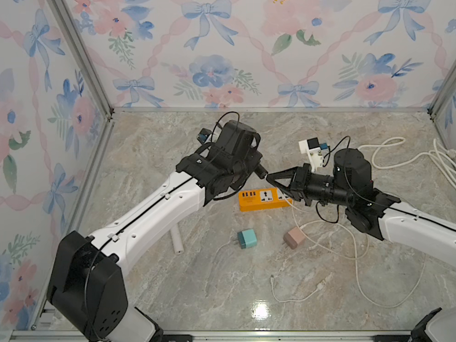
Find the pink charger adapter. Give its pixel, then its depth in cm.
(292, 238), 90.6 cm
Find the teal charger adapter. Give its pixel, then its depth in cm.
(247, 238), 90.4 cm
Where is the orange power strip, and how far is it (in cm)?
(266, 199), 97.3 cm
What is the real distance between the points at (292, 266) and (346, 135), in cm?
49.5
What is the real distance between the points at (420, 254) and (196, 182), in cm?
67.3
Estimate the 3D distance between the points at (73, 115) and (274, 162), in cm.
64.2
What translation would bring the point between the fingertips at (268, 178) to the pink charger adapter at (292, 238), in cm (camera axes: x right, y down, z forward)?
7.1, 17.0, 11.5
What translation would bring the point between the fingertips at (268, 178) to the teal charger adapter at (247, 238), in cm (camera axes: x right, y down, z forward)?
-4.9, 16.8, 11.3
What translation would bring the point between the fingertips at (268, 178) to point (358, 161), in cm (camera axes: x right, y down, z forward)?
16.3, -4.6, -14.5
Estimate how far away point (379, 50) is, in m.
1.079
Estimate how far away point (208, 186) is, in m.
0.566
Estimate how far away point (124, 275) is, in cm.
44.7
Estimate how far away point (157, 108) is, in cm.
126.5
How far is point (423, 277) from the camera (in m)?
0.864
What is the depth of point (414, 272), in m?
0.874
